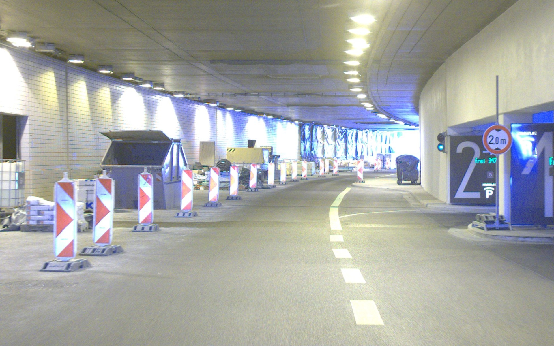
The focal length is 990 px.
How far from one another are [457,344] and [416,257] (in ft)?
24.0

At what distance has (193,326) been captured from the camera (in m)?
8.98

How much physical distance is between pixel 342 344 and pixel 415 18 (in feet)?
43.4

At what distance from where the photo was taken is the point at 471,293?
11.4 metres

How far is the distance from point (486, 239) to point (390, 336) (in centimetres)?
1090

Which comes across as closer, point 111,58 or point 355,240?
point 355,240

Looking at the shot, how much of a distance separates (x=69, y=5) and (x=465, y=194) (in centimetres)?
1453

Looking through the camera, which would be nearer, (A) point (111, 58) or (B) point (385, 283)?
(B) point (385, 283)

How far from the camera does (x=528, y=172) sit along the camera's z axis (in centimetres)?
1951

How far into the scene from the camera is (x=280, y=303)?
33.9ft

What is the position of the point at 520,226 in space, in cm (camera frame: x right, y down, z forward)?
(495, 114, 1991)

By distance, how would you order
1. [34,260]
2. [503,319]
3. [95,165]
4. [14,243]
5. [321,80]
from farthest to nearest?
1. [321,80]
2. [95,165]
3. [14,243]
4. [34,260]
5. [503,319]

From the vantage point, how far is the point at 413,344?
26.9 feet

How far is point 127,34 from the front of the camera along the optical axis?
24.0 metres

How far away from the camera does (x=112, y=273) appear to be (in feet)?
42.4

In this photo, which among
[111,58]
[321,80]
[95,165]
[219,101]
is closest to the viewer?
[111,58]

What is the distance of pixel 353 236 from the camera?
19193mm

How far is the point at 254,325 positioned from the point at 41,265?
5.47 meters

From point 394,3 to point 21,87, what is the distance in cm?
1157

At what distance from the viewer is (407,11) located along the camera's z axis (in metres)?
19.4

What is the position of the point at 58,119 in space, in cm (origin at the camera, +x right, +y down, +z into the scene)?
(-635, -147, 2898)

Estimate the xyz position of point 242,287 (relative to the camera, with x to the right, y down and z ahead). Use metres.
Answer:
(-0.38, 1.38, 11.56)
